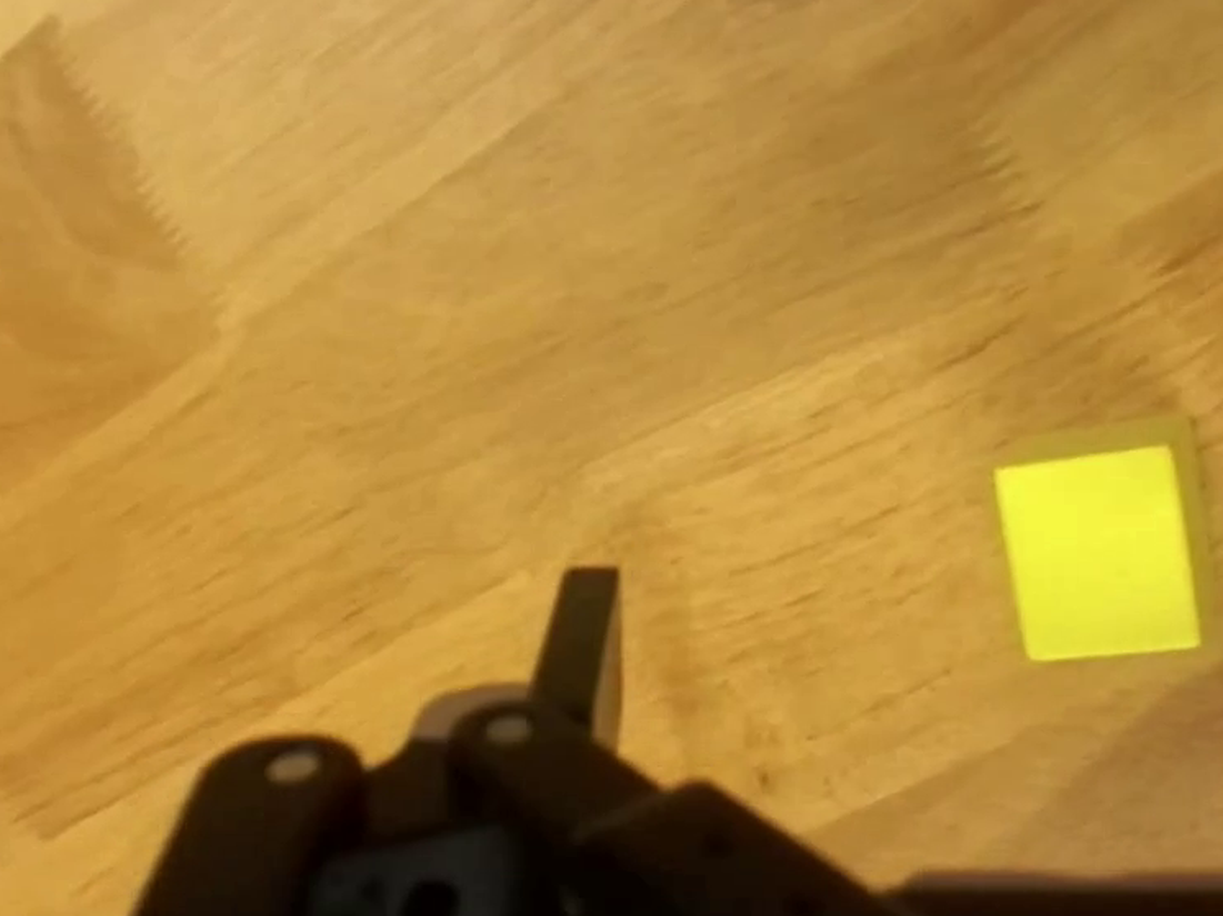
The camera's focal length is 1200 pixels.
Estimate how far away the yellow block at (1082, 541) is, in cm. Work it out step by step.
Actual size ≈ 3.0 cm
Endpoints: (1004, 548), (1198, 531)
Apparent size = √((1198 − 1004)² + (548 − 531)²) = 195 px
Distance from the camera = focal length × actual size / apparent size = 1200 × 3.0 / 195 = 18.5 cm
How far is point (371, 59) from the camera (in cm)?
24.0
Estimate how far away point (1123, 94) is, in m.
0.206
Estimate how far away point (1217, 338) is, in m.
0.210
